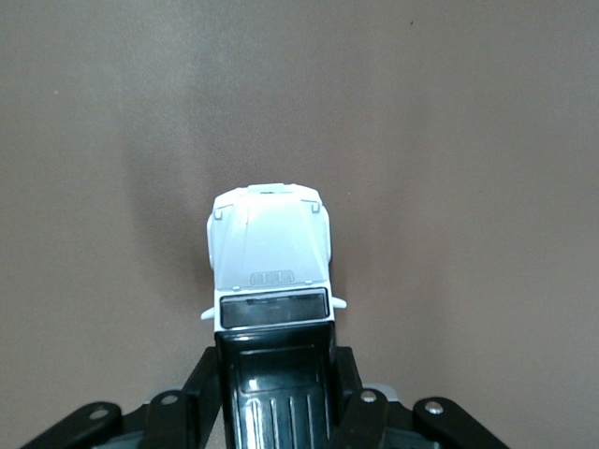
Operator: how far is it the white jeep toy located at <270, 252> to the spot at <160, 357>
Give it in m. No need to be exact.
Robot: 0.08
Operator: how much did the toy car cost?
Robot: can't tell from the photo
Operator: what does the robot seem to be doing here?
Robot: gripping a toy vehicle
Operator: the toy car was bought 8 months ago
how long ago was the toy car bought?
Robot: 8 months ago
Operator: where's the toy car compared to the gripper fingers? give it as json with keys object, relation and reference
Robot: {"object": "toy car", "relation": "between", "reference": "gripper fingers"}
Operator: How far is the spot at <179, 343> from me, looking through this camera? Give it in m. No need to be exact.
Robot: 0.17
